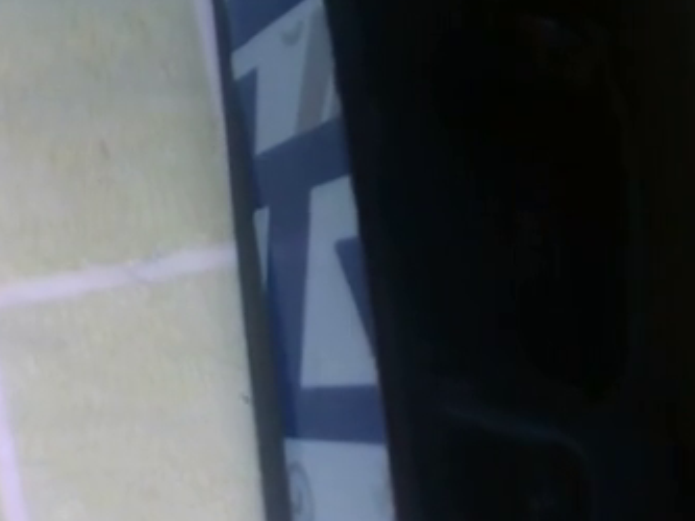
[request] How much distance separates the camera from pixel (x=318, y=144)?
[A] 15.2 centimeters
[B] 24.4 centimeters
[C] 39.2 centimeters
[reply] A
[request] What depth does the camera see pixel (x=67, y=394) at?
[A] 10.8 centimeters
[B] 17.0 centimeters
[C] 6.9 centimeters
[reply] B
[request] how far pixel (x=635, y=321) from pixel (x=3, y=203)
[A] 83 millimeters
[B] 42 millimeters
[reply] A
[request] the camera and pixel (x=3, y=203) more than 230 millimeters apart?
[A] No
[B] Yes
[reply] A
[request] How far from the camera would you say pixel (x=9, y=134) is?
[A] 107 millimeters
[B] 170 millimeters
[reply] B
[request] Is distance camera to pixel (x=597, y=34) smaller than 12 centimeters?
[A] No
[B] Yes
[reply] A
